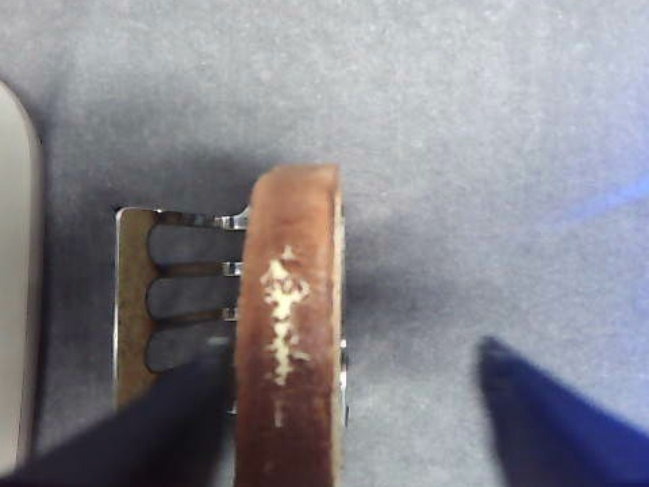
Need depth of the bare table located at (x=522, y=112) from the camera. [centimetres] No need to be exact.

24 centimetres

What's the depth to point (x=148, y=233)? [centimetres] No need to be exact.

22 centimetres

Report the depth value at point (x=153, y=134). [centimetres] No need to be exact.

27 centimetres

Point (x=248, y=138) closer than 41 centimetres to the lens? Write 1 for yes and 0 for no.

1

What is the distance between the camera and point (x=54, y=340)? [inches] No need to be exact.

11 inches

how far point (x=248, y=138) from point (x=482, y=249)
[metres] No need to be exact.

0.11 metres

